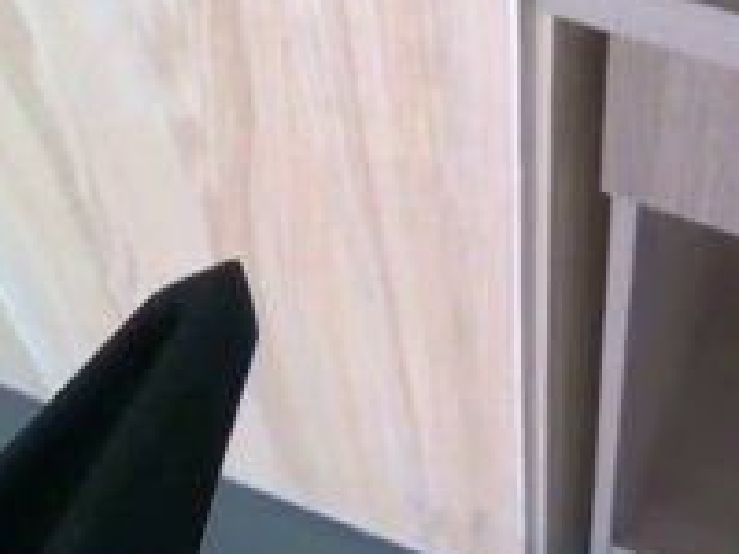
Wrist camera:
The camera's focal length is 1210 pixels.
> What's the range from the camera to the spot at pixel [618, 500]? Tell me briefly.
Looking through the camera, the spot at pixel [618, 500] is about 84.7 cm away.
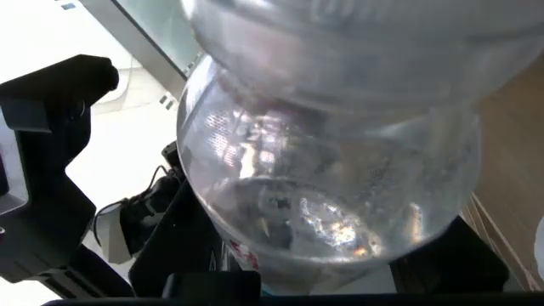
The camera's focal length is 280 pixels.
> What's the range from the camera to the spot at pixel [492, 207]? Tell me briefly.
Looking through the camera, the spot at pixel [492, 207] is about 48.8 cm away.
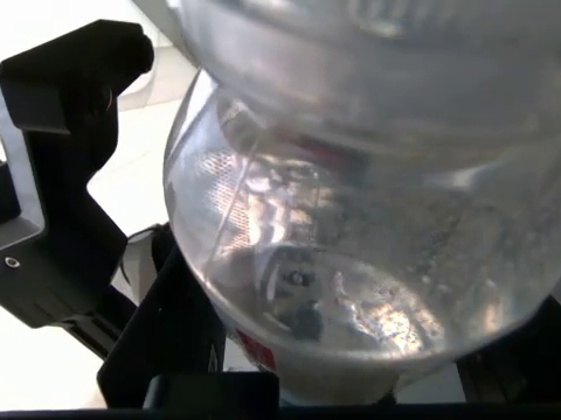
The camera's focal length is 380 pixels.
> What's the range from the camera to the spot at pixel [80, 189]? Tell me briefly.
Looking through the camera, the spot at pixel [80, 189] is about 21.2 cm away.
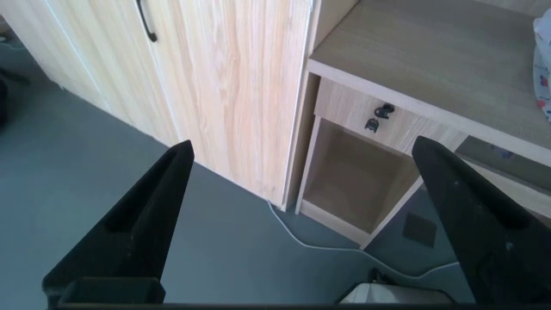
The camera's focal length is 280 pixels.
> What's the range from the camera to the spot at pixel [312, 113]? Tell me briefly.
Looking through the camera, the spot at pixel [312, 113] is about 66.9 cm away.
